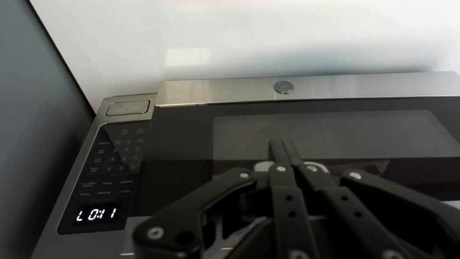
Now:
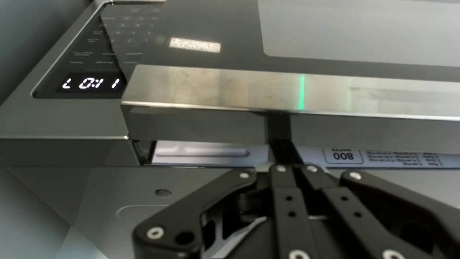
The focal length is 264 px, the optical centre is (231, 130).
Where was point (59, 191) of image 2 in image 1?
out of view
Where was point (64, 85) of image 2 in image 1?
[77, 218]
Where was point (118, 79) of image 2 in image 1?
[115, 208]
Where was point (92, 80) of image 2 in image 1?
[96, 211]
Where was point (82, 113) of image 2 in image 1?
[92, 245]
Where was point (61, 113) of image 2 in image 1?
[78, 246]
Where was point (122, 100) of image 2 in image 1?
[119, 253]
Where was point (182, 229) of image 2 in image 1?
on the gripper
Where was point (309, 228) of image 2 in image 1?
on the gripper
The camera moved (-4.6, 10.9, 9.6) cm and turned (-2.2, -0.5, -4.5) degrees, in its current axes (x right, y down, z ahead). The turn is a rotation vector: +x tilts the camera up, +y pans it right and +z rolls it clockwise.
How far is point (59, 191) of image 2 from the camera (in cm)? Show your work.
In image 1: out of view, so can't triangulate
Depth ≈ 21.5 cm
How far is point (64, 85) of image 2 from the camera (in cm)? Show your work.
In image 1: (77, 218)
Lens distortion: small
Corrected for the turn = (77, 218) rotated by (2.2, 0.5, 4.5) degrees = (76, 194)
Parallax in y = 194 - 85 = 109 px
Pixels from centre = 194 - 130 = 64 px
Depth = (focal length × move down - pixels from centre × move ahead) / parallax = (264 × 10.9 - 64 × 9.6) / 109 = (2877.6 - 614.4) / 109 = 2263.2 / 109 = 20.8 cm
